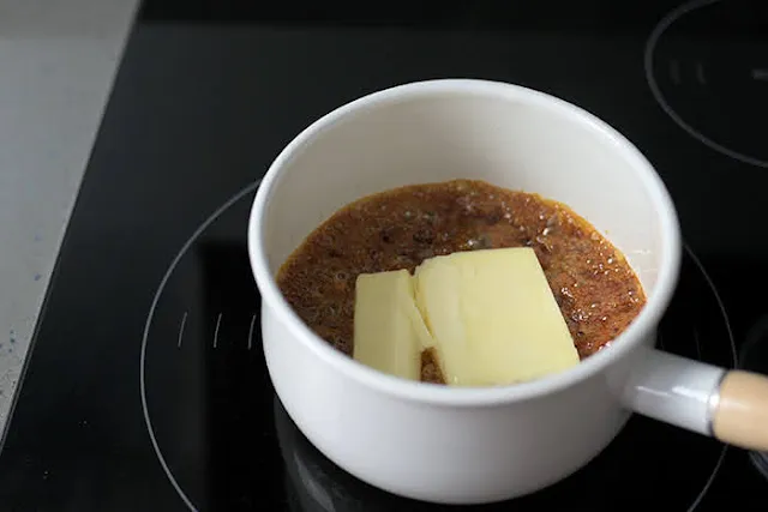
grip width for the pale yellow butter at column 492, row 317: 2.2 inches
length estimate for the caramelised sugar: 5.2 inches
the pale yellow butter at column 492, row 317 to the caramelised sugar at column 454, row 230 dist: 2.8 inches
